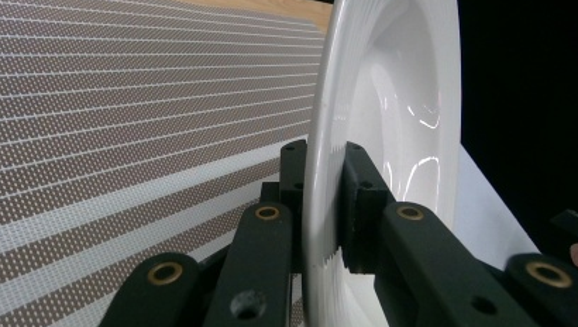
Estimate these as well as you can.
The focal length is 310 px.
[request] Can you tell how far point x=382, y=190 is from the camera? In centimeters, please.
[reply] I'd estimate 7.9 centimeters.
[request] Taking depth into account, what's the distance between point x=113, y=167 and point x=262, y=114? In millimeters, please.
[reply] Around 122 millimeters, point to point.
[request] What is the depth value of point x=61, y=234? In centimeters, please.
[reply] The camera is 13.6 centimeters from point x=61, y=234.
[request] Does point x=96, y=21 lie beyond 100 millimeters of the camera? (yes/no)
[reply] yes
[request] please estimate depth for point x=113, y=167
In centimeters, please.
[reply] I'd estimate 16.3 centimeters.
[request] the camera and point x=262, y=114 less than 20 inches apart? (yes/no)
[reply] yes
